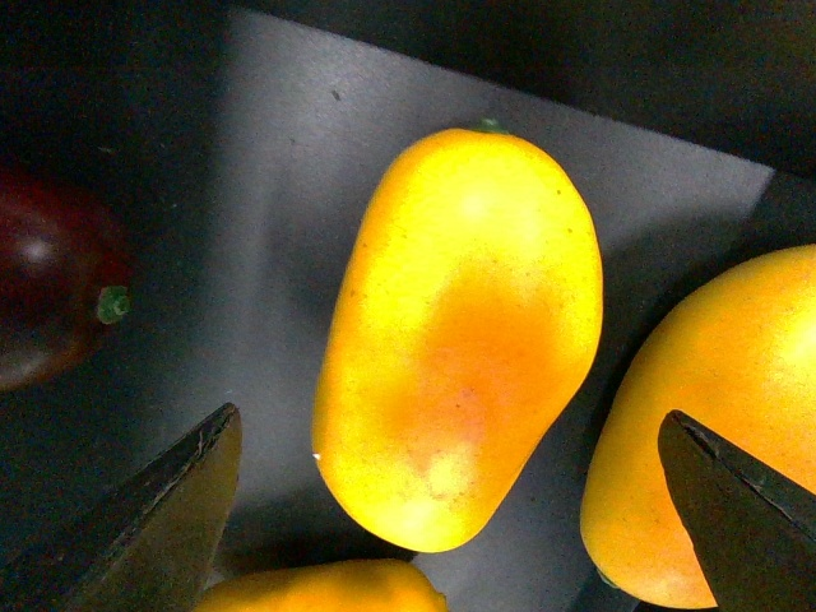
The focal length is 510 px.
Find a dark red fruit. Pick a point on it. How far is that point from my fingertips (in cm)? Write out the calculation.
Where the fingertips would meet: pixel (448, 426), depth ≈ 10.0 cm
Dark red fruit: pixel (45, 293), depth ≈ 10.9 cm
Forward = object depth - fingertip depth = 10.9 - 10.0 = 0.9 cm
Right of the fingertips ≈ -8.7 cm
Down from the fingertips ≈ -2.6 cm
Distance = sqrt(forward^2 + right^2 + down^2) = sqrt(0.9^2 + (-8.7)^2 + (-2.6)^2) = 9.1 cm
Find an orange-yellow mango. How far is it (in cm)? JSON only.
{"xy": [459, 332], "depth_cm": 10.7}
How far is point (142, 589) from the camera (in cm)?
6.8
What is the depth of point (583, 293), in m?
0.110
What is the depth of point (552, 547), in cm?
19.2
